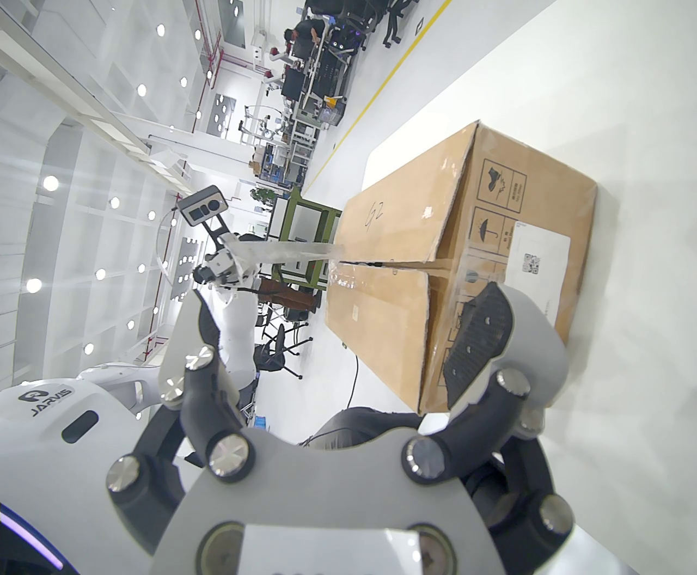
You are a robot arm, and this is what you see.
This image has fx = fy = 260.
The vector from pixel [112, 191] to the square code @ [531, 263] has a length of 6.4 m.
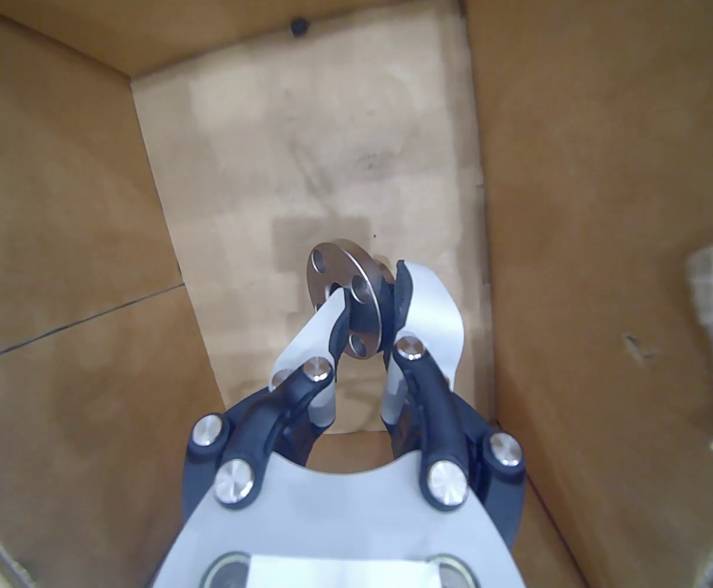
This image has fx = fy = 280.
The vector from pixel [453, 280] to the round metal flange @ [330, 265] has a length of 0.1 m.
